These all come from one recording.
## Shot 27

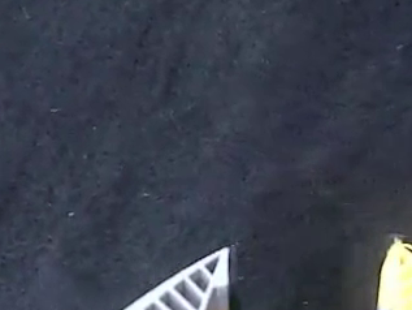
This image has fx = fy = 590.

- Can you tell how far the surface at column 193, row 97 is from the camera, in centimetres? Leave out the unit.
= 16.2
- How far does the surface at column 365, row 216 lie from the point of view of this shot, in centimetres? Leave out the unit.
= 14.5
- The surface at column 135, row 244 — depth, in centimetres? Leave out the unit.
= 15.4
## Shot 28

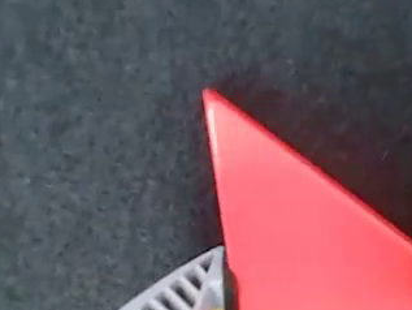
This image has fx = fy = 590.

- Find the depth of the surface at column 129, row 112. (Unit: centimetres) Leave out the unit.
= 10.2
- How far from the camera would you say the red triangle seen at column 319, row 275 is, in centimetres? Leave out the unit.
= 11.0
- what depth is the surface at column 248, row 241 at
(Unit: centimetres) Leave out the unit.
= 10.9
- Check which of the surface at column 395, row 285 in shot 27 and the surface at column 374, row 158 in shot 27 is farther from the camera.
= surface at column 374, row 158 in shot 27
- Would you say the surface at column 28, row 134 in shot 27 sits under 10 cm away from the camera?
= No
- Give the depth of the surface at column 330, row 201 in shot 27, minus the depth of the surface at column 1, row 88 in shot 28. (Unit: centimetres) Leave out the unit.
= 4.6
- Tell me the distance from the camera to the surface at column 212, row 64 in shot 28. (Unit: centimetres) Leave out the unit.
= 10.0
